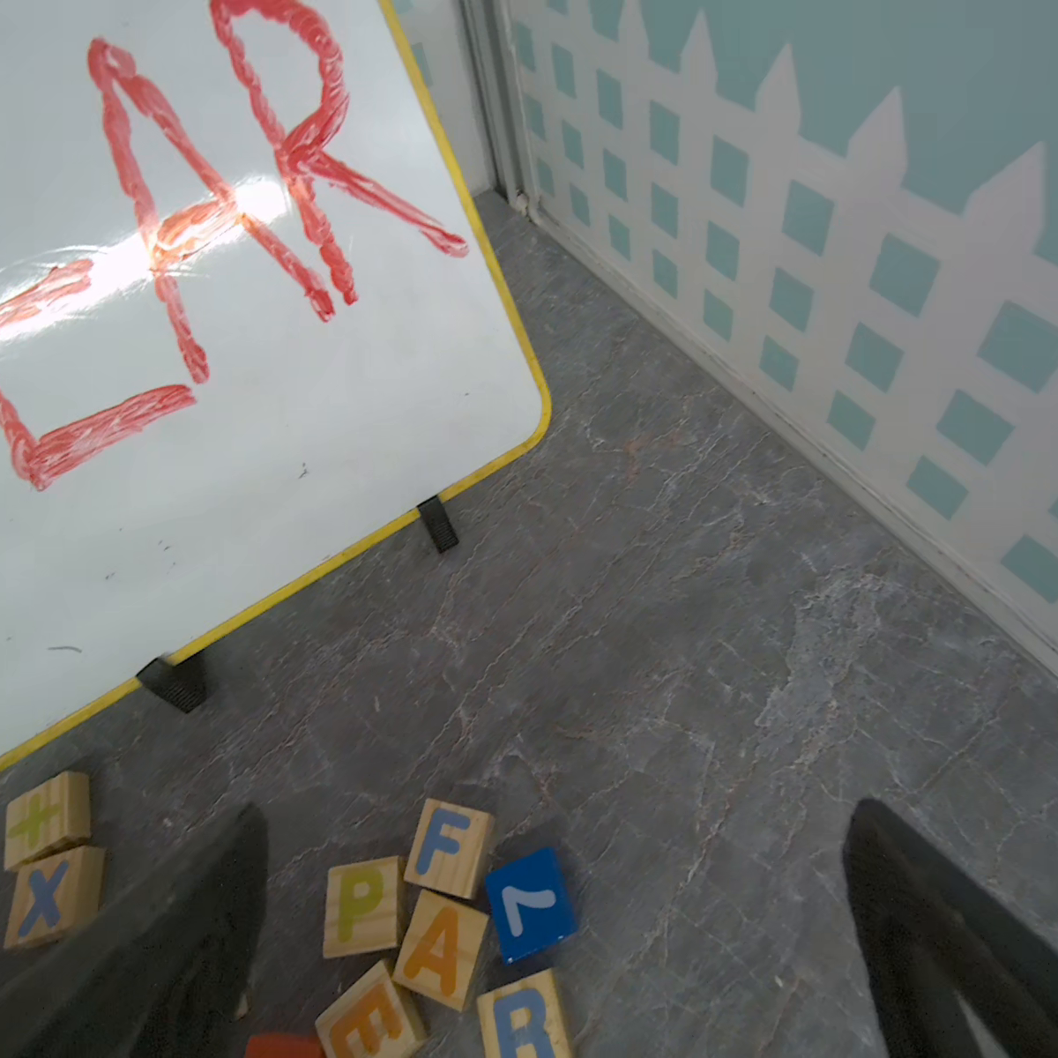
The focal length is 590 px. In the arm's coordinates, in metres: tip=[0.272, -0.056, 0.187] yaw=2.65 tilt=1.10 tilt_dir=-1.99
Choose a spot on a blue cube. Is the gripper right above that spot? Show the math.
Blue cube: pixel (532, 912)
Where the gripper would land: (624, 929)
Offset right in the image ≈ -0.035 m
Offset up in the image ≈ 0.005 m
Image right, in the arm's axes = (cos(yaw), sin(yaw)) = (cos(2.65), sin(2.65)) = (-0.882, 0.472)
Image up, in the arm's axes = (-sin(yaw), cos(yaw)) = (-0.472, -0.882)
Move = offset right × image right + offset up × image up = -0.035 × (-0.882, 0.472) + 0.005 × (-0.472, -0.882) = (0.029, -0.021) m
Target = tip + move = (0.272, -0.056) + (0.029, -0.021) = (0.301, -0.077) m
Length of the move = √(0.029² + (-0.021)²) = 0.036 m
Lined up (within 0.02 m)? 0.036 ≥ 0.02, so no
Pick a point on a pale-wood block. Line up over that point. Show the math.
Pale-wood block: pixel (456, 831)
Where the gripper would land: (624, 929)
Offset right in the image ≈ -0.069 m
Offset up in the image ≈ 0.032 m
Image right, in the arm's axes = (cos(yaw), sin(yaw)) = (cos(2.65), sin(2.65)) = (-0.882, 0.472)
Image up, in the arm's axes = (-sin(yaw), cos(yaw)) = (-0.472, -0.882)
Move = offset right × image right + offset up × image up = -0.069 × (-0.882, 0.472) + 0.032 × (-0.472, -0.882) = (0.046, -0.061) m
Target = tip + move = (0.272, -0.056) + (0.046, -0.061) = (0.318, -0.117) m
Length of the move = √(0.046² + (-0.061)²) = 0.076 m
Already lined up (within 0.02 m)? 0.076 ≥ 0.02, so no
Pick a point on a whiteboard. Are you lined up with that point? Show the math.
Whiteboard: pixel (97, 465)
Where the gripper would land: (624, 929)
Offset right in the image ≈ -0.227 m
Offset up in the image ≈ 0.162 m
Image right, in the arm's axes = (cos(yaw), sin(yaw)) = (cos(2.65), sin(2.65)) = (-0.882, 0.472)
Image up, in the arm's axes = (-sin(yaw), cos(yaw)) = (-0.472, -0.882)
Move = offset right × image right + offset up × image up = -0.227 × (-0.882, 0.472) + 0.162 × (-0.472, -0.882) = (0.124, -0.250) m
Target = tip + move = (0.272, -0.056) + (0.124, -0.250) = (0.396, -0.306) m
Length of the move = √(0.124² + (-0.250)²) = 0.279 m
Lined up (within 0.02 m)? 0.279 ≥ 0.02, so no
